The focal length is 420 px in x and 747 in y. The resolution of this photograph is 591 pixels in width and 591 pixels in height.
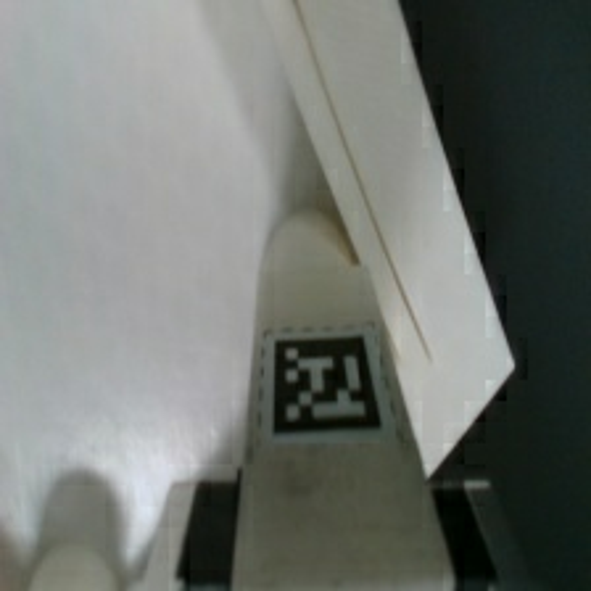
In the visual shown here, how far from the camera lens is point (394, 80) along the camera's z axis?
0.106m

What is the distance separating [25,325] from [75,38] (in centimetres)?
5.6

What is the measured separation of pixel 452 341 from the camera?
0.418 feet

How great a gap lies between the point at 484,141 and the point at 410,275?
0.042 m

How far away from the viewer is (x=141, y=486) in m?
0.151

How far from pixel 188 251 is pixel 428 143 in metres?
0.075

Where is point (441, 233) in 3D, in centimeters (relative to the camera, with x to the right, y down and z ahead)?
(4.0, -0.9, 11.8)

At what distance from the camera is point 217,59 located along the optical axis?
122 mm

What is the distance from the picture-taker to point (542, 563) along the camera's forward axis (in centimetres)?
18.5

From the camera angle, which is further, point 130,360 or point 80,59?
point 130,360

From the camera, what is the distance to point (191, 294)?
13.7 centimetres

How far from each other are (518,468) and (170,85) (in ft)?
0.512

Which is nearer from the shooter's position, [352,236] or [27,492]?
[352,236]

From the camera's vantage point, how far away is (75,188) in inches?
5.00

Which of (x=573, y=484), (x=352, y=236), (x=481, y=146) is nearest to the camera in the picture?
(x=352, y=236)

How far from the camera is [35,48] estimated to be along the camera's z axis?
0.385ft

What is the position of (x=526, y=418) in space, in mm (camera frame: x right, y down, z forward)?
(90, 28, 166)
